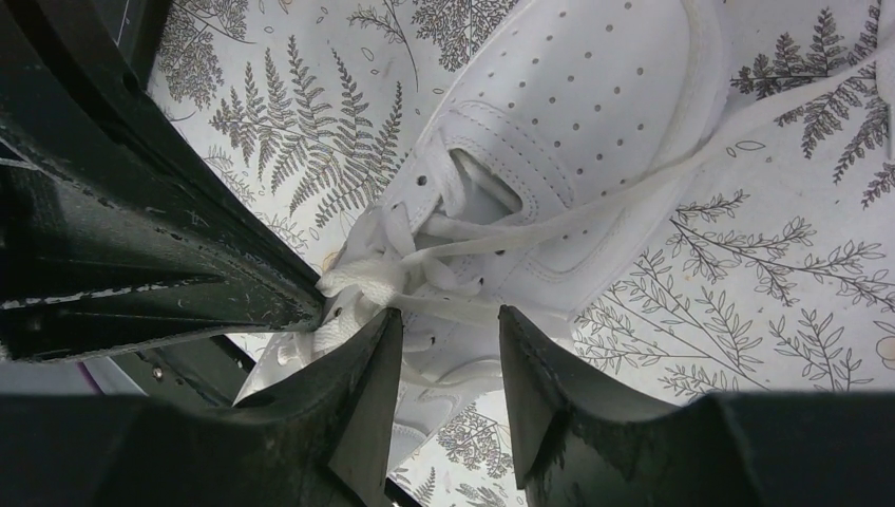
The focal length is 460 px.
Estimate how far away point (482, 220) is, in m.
0.149
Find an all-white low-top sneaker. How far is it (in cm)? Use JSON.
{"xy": [573, 134], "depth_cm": 13.8}
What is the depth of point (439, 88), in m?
0.217
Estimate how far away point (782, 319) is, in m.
0.181
